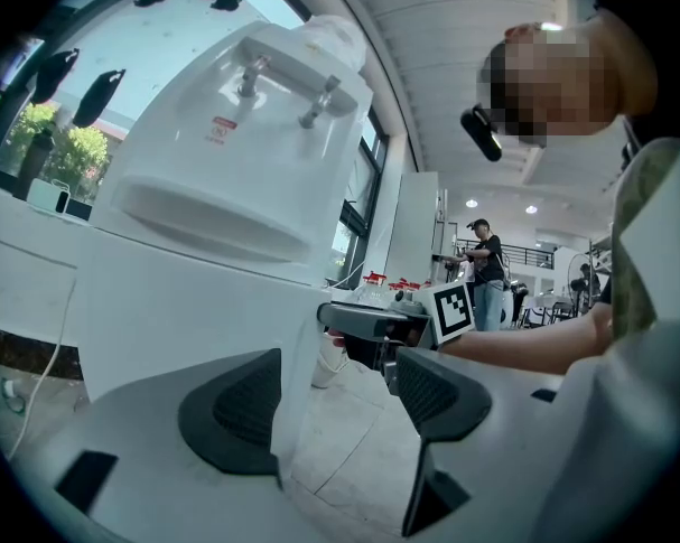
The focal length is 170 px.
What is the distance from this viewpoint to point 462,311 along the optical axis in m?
0.176

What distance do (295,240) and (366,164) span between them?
1.928 meters

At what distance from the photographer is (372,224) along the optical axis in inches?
71.84

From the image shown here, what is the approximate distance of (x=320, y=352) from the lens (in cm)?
56.8

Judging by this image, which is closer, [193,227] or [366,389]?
[193,227]

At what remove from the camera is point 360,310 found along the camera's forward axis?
17.9cm

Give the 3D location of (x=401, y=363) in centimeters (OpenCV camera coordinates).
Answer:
(3.3, 5.0, 8.2)

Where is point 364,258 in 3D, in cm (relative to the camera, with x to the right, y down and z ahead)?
(26.5, -14.5, 179.7)

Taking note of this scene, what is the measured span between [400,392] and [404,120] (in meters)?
2.741

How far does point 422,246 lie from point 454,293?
1545mm

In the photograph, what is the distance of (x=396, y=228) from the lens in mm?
1703

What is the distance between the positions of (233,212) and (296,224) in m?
0.097

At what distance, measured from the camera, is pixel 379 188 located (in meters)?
1.866

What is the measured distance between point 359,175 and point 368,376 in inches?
67.62

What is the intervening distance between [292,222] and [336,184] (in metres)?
0.087

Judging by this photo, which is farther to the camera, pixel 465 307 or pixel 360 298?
pixel 360 298

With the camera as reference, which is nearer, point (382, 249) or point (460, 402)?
point (460, 402)

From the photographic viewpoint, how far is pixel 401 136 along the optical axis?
1.869m

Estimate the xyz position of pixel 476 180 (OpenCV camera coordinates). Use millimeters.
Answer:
(2396, -1588, 2278)

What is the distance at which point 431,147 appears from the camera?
215.5cm

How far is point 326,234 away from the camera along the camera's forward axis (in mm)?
233

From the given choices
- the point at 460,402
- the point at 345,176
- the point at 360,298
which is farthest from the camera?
the point at 360,298

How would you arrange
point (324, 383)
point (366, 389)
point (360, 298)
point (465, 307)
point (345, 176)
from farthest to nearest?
point (360, 298)
point (366, 389)
point (324, 383)
point (345, 176)
point (465, 307)
